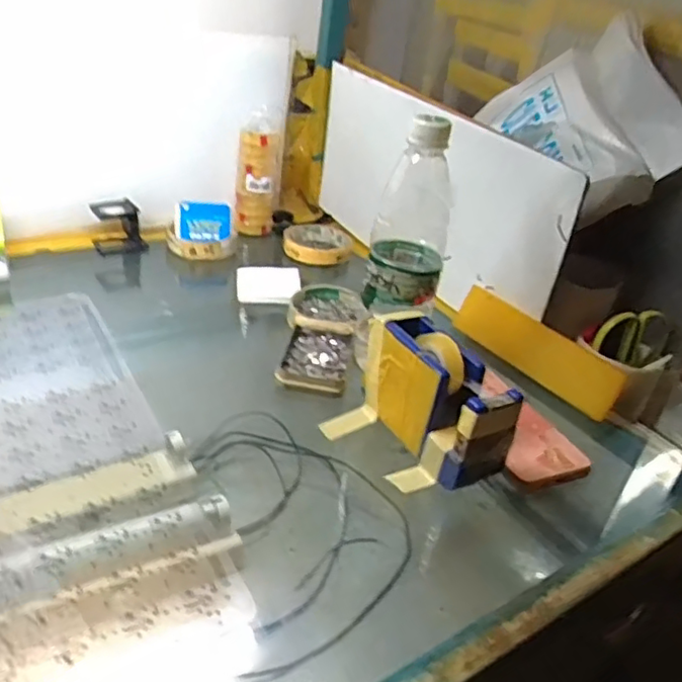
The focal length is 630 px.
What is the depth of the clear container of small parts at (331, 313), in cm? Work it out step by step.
Edge pixels: (289, 303), (367, 315)
True size ≈ 8.1 cm
Apparent size = √((367 − 289)² + (315 − 303)²) = 79 px
Distance = focal length × true size ÷ apparent size = 630 × 8.1 ÷ 79 = 64.6 cm
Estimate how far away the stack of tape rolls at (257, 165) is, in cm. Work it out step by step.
Edge pixels: (262, 109), (253, 236)
True size ≈ 16.6 cm
Apparent size = √((262 − 253)² + (236 − 109)²) = 127 px
Distance = focal length × true size ÷ apparent size = 630 × 16.6 ÷ 127 = 82.3 cm
